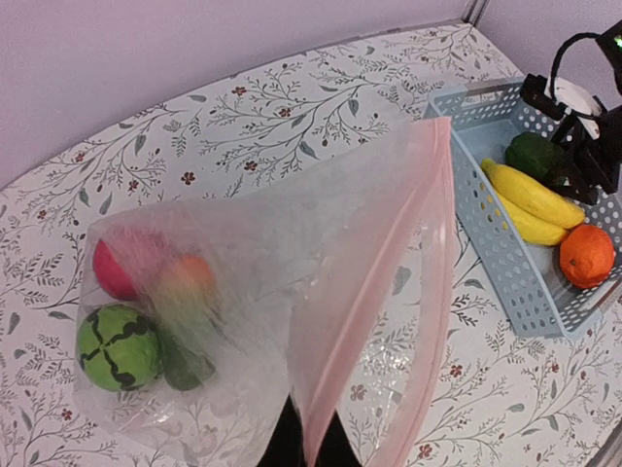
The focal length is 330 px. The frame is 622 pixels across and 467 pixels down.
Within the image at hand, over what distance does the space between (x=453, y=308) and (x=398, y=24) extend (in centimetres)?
49.7

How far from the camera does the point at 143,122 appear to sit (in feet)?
1.286

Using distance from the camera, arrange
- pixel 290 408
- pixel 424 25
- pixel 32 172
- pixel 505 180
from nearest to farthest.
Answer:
1. pixel 290 408
2. pixel 505 180
3. pixel 32 172
4. pixel 424 25

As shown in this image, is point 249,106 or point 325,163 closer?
point 325,163

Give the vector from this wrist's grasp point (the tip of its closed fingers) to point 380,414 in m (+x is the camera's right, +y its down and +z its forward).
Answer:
(0.071, 0.131, 0.194)

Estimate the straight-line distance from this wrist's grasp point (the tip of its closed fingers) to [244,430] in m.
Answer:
0.240

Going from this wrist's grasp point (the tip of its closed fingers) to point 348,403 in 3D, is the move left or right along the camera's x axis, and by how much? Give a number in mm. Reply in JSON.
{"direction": "right", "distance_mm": 39}

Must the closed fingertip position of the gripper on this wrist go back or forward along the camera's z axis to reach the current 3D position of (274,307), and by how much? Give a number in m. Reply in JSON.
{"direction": "forward", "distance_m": 0.226}

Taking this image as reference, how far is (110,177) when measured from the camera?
0.359 m

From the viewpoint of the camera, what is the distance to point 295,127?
1.295 ft

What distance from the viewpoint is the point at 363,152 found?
1.231 ft

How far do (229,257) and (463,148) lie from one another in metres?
0.265

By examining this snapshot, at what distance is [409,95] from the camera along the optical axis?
428 millimetres

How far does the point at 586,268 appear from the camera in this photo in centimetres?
28.6

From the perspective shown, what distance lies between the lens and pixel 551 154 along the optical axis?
0.328 metres

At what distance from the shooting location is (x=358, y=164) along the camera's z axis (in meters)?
0.367

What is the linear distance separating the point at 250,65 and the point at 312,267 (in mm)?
324

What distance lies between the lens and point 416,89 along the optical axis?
436mm

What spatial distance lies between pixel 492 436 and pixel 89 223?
51.1 cm

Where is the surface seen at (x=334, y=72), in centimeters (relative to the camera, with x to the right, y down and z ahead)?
(3.9, -22.4, 43.7)

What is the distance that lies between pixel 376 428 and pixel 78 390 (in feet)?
1.025

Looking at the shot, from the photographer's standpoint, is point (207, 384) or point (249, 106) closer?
point (207, 384)

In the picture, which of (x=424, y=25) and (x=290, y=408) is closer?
(x=290, y=408)

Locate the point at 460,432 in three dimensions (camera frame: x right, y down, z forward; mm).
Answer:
(155, 206, 270)

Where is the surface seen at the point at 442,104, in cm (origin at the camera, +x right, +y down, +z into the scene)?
(15.1, -14.0, 33.3)

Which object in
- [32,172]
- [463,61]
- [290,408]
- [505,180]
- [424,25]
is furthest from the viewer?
[424,25]

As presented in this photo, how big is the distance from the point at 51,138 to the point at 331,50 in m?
0.433
